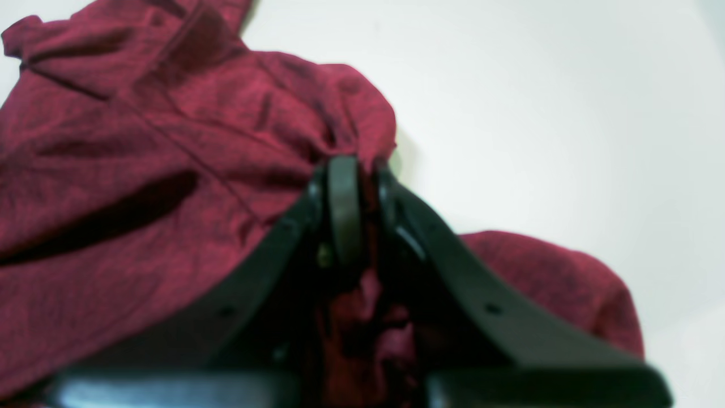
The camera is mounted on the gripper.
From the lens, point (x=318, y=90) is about 137 millimeters away.
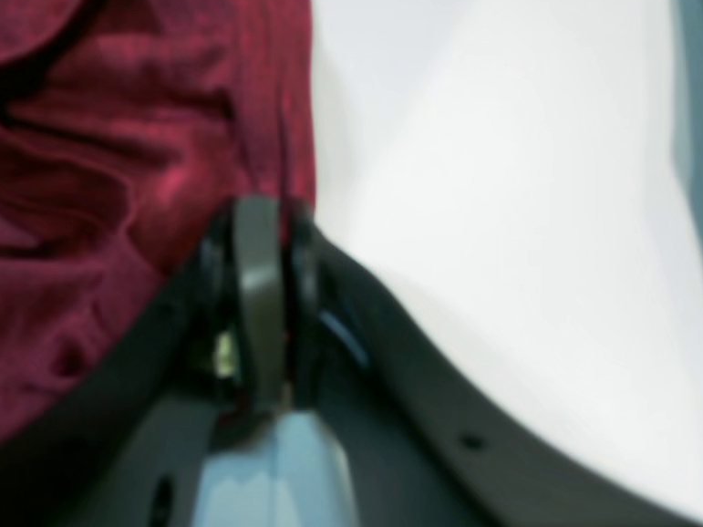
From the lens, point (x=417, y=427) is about 63 millimeters away.
